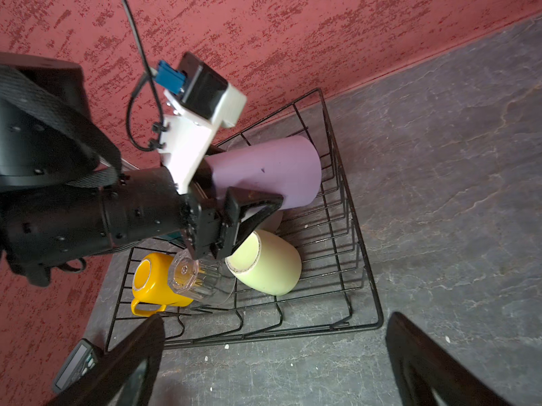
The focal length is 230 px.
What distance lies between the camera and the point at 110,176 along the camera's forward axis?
166 mm

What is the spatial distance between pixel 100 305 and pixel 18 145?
70.2cm

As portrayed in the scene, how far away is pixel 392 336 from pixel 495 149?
1.211 feet

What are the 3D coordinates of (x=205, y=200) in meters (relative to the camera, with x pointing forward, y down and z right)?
(0.187, -0.002, -0.053)

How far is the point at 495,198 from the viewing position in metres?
0.296

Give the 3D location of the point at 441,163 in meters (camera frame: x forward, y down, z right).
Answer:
(0.346, -0.056, 0.260)

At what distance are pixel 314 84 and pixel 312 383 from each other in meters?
0.530

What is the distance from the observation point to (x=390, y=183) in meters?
0.373

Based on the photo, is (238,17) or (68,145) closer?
(68,145)

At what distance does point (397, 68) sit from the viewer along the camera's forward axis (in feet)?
1.505

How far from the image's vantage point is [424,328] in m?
0.282

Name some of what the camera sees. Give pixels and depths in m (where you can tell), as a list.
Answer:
- yellow mug (154, 281): 0.386 m
- dish rack (351, 225)
- clear glass (193, 277)

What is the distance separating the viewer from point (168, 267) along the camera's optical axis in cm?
40.4

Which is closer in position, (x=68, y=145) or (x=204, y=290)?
(x=68, y=145)

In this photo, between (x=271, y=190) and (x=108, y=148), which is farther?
(x=271, y=190)

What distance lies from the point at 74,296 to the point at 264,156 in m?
0.790

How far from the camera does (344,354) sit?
1.030ft

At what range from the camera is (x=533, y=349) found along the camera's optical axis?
234mm
